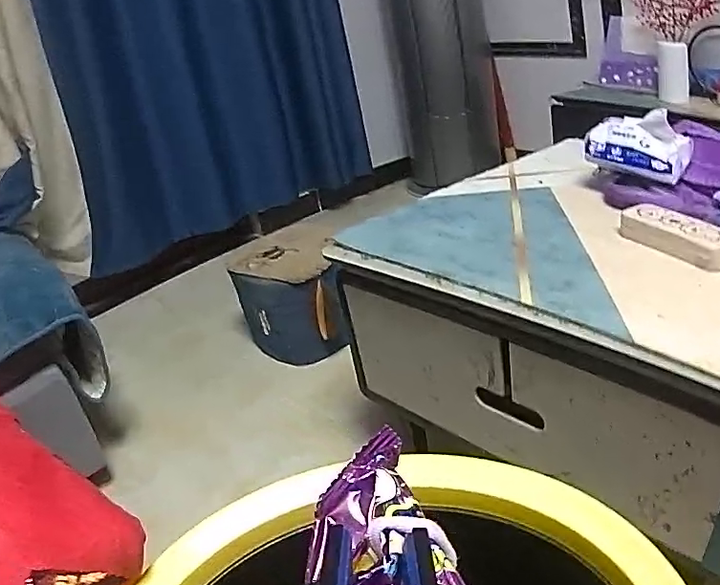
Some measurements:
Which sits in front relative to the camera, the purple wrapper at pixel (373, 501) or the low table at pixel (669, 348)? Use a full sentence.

When the purple wrapper at pixel (373, 501) and the low table at pixel (669, 348) are compared by distance to the camera, the closer is the purple wrapper.

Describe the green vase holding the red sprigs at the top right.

The vase is white, not green.

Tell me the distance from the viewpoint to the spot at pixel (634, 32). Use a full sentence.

In this image, the depth of the spot at pixel (634, 32) is roughly 1.75 metres.

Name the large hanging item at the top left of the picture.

A dark blue curtain

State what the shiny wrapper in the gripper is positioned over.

The wrapper is over a round bin with a yellow rim.

